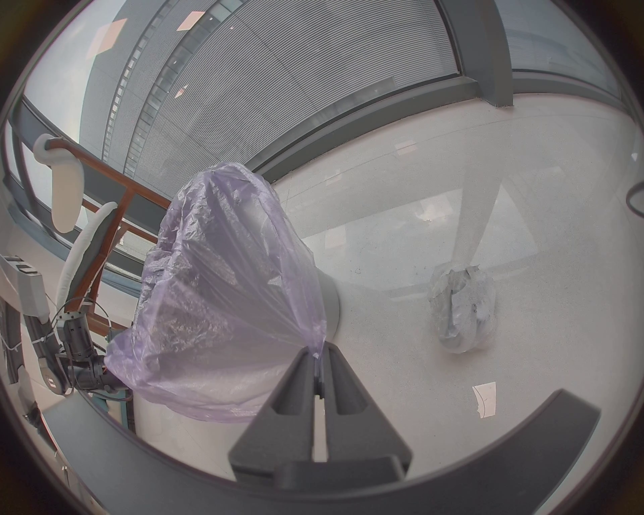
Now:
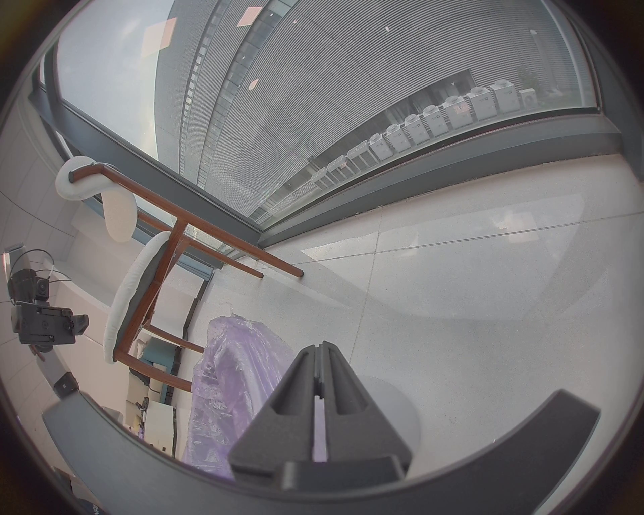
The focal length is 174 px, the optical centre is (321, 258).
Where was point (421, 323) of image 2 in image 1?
[319, 224]
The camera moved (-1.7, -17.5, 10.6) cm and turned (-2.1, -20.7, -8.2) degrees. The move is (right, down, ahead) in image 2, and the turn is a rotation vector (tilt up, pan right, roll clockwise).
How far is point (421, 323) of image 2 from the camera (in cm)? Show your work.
Match in image 1: (319, 224)
Lens distortion: too large to triangulate
Depth ≈ 23.5 cm
